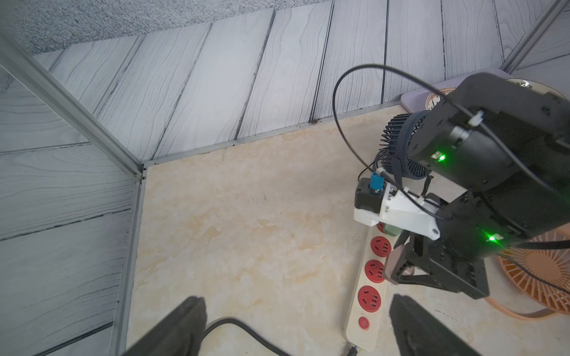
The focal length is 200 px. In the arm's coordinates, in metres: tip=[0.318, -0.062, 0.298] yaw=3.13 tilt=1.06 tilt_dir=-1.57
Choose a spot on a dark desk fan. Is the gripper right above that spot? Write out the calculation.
Dark desk fan: pixel (398, 147)
Where the gripper would land: (298, 322)
Gap right in the image ≈ 0.199 m
Gap up in the image ≈ 0.261 m
Image right, in the arm's axes = (cos(yaw), sin(yaw)) = (cos(3.13), sin(3.13)) = (-1.000, 0.012)
Image up, in the arm's axes = (-sin(yaw), cos(yaw)) = (-0.012, -1.000)
Move = gap right * image right + gap up * image up = 0.199 * (-1.000, 0.012) + 0.261 * (-0.012, -1.000) = (-0.202, -0.259) m
New position = tip + move = (0.318, -0.062) + (-0.202, -0.259) = (0.116, -0.321) m
Length of the move = sqrt((-0.202)^2 + (-0.259)^2) = 0.328 m
Lined up (within 0.02 m)? 0.328 >= 0.02, so no
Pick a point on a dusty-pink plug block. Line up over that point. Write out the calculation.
Dusty-pink plug block: pixel (391, 269)
Where the gripper would land: (298, 322)
Gap right in the image ≈ 0.127 m
Gap up in the image ≈ 0.053 m
Image right, in the arm's axes = (cos(yaw), sin(yaw)) = (cos(3.13), sin(3.13)) = (-1.000, 0.012)
Image up, in the arm's axes = (-sin(yaw), cos(yaw)) = (-0.012, -1.000)
Move = gap right * image right + gap up * image up = 0.127 * (-1.000, 0.012) + 0.053 * (-0.012, -1.000) = (-0.128, -0.051) m
New position = tip + move = (0.318, -0.062) + (-0.128, -0.051) = (0.190, -0.113) m
Length of the move = sqrt((-0.128)^2 + (-0.051)^2) = 0.138 m
Already lined up (within 0.02 m)? 0.138 >= 0.02, so no
